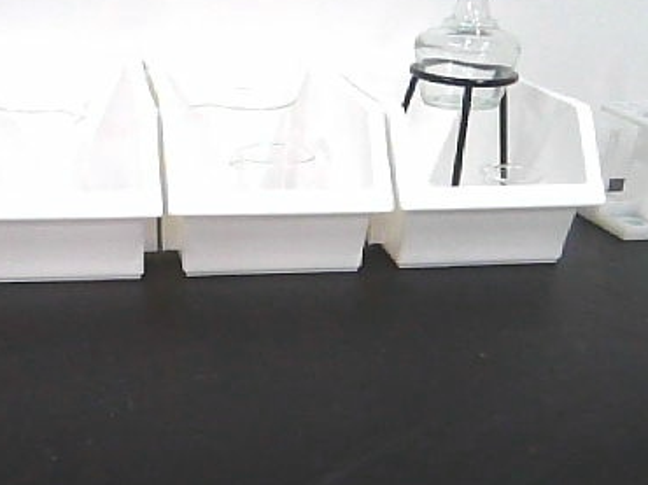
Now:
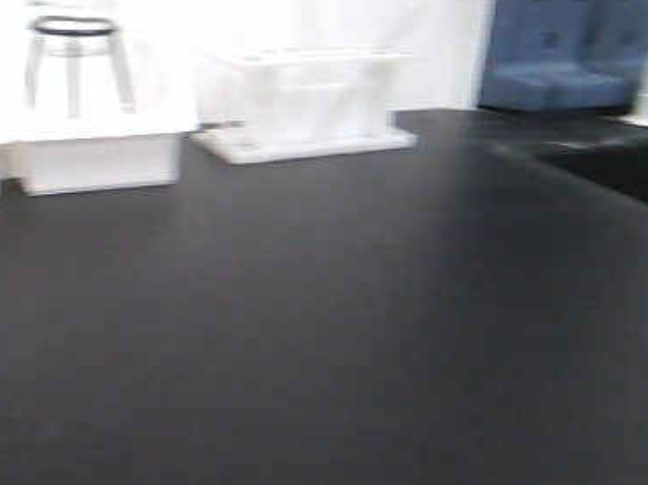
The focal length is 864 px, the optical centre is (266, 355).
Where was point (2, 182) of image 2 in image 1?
[368, 248]
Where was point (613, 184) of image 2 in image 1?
out of view
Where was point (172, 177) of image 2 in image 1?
[553, 255]
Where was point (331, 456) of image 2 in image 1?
out of view
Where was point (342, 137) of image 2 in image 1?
out of view
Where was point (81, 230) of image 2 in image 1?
[469, 322]
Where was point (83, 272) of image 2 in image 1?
[494, 387]
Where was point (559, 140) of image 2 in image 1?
out of view
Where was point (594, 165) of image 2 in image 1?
out of view
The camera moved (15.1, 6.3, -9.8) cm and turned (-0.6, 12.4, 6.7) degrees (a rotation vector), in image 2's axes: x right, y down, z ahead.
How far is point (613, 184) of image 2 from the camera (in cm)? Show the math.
In image 1: out of view, so can't triangulate
Depth by eye ≈ 104.7 cm
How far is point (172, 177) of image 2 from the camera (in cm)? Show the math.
In image 1: (553, 255)
Lens distortion: small
With the camera's turn undone = (553, 255) rotated by (0.6, -12.4, -6.7) degrees = (344, 230)
Shift in x = 344 - 172 = 172 px
Pixels from centre = 344 - 266 = 78 px
Depth = (focal length · move right - pixels from centre · move ahead) / shift = (864 · 15.1 - 78 · (-9.8)) / 172 = (13046.4 - (-764.4)) / 172 = 13810.8 / 172 = 80.3 cm
